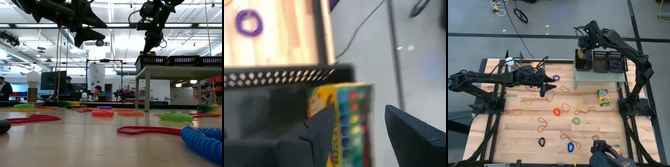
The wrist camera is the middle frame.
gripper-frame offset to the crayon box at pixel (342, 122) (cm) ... left 1.5, then down 0.5, then back 0.9
